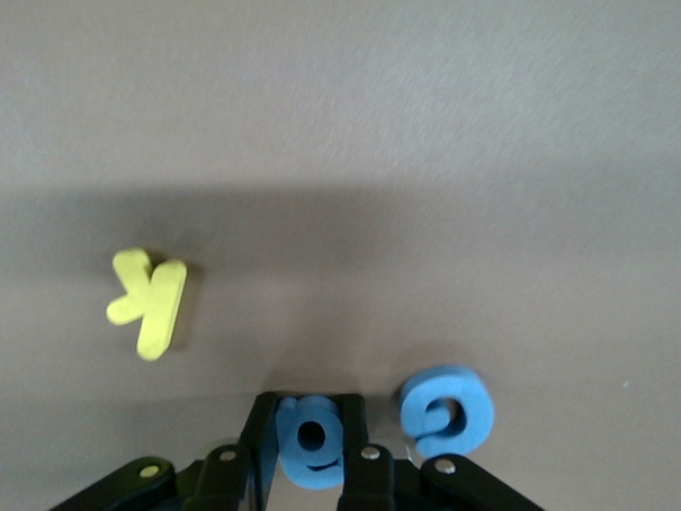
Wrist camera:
How far is the blue letter at pixel (310, 441) from me, looking through this camera?
Options: 27.3cm | 14.9cm
=> 14.9cm
From this vantage point, how far off is pixel (572, 457)?
Options: 47.8cm | 9.0cm | 15.7cm | 27.4cm
=> 15.7cm
Tell me how far into the scene pixel (287, 353) sits, measured from the camera.
Options: 15.0cm | 69.4cm | 32.3cm
=> 15.0cm
Which has the larger depth value, pixel (664, 493) or pixel (616, 42)?
Options: pixel (664, 493) | pixel (616, 42)
=> pixel (664, 493)
Distance of pixel (471, 21) from the lens?
Options: 12.9cm | 8.9cm | 6.1cm
=> 12.9cm
Need depth of pixel (104, 55) from the camera.
Options: 61.7cm | 13.2cm | 28.5cm
=> 13.2cm
